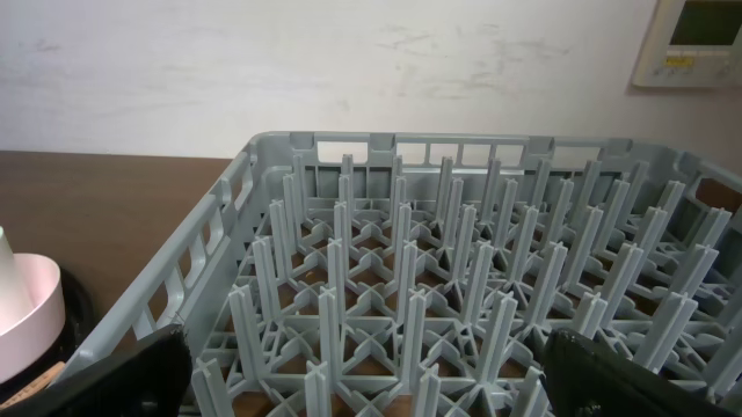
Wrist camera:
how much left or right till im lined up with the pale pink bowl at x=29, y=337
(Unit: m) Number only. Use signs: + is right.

-0.244

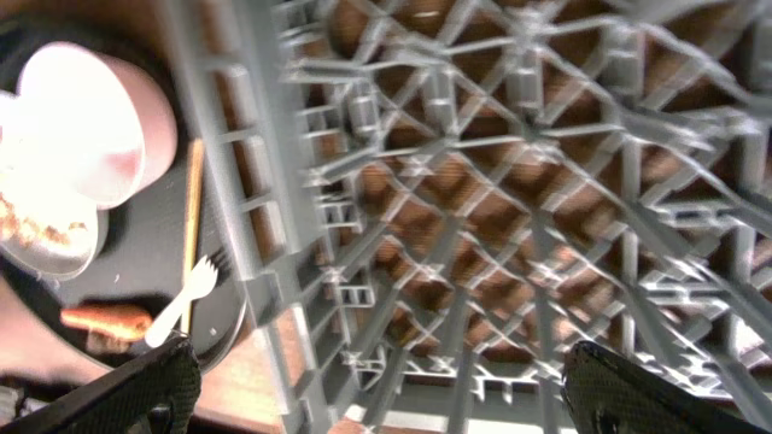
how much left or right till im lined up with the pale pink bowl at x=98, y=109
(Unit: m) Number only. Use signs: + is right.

-0.249

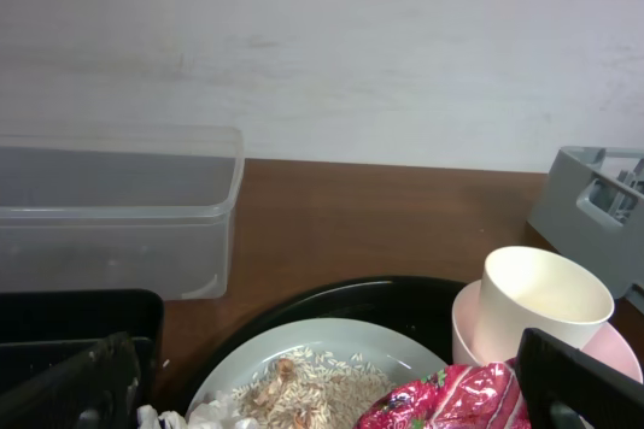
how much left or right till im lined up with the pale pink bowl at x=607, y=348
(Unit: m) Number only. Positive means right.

0.196

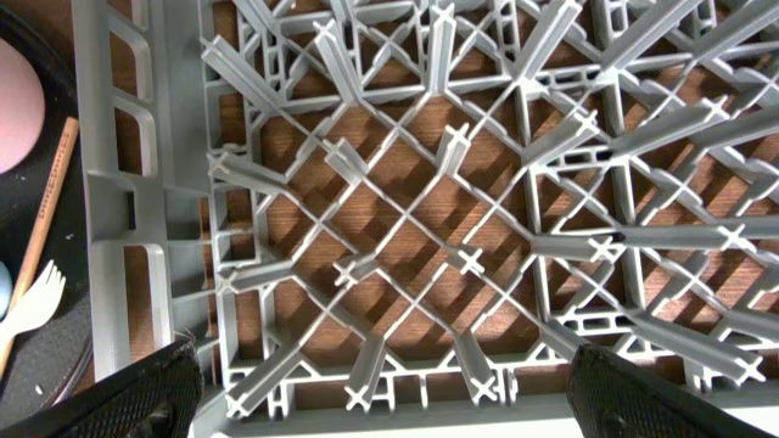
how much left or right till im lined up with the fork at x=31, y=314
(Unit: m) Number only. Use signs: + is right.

-0.248

